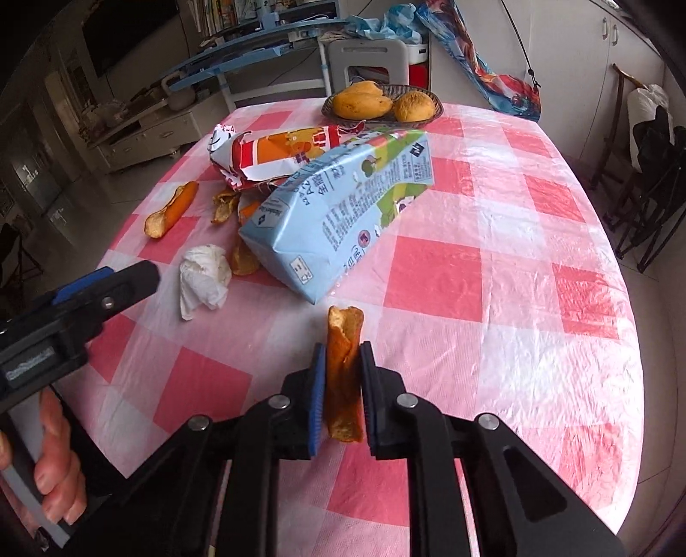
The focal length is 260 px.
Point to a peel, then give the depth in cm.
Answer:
(343, 364), 10.7 cm

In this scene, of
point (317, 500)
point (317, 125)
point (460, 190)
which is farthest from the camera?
point (317, 125)

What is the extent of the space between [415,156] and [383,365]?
123 millimetres

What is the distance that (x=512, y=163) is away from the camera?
19.9 cm

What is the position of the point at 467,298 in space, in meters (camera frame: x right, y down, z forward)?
(0.069, 0.006, 0.135)

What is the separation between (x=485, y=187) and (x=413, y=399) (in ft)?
0.613

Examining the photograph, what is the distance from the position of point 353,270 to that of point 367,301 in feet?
0.073

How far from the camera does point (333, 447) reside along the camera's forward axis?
0.340ft

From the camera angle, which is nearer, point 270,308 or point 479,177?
point 270,308

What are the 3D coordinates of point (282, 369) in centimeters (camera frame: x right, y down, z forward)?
(-3.1, 4.2, 12.8)

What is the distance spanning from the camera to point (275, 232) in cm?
10.7

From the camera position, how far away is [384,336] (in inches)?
5.15

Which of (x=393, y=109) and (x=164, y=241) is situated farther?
(x=393, y=109)

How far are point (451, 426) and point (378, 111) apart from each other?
29.8 cm

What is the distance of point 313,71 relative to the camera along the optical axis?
0.991m

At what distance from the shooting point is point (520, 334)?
0.387ft

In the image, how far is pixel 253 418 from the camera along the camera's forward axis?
0.217 feet

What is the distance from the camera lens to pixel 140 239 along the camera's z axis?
20.4cm
